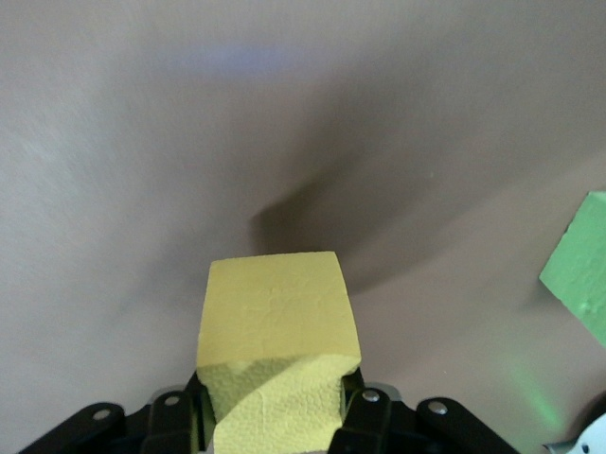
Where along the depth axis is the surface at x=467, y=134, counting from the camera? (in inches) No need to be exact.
7 in
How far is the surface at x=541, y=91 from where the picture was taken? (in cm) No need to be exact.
16 cm
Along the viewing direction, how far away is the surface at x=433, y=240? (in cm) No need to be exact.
20 cm
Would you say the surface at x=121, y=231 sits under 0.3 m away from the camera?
Yes
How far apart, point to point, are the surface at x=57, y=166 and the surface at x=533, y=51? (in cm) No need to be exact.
21 cm
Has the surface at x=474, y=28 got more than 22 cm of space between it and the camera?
No
